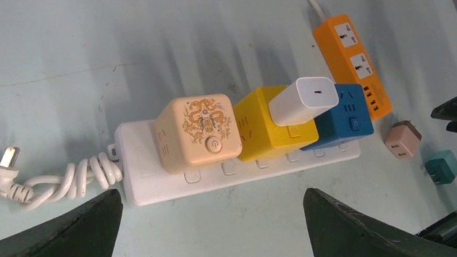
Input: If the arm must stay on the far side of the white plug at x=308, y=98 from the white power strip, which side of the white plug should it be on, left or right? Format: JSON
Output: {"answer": "right"}
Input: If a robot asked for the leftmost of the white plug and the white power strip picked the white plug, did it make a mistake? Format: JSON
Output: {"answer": "yes"}
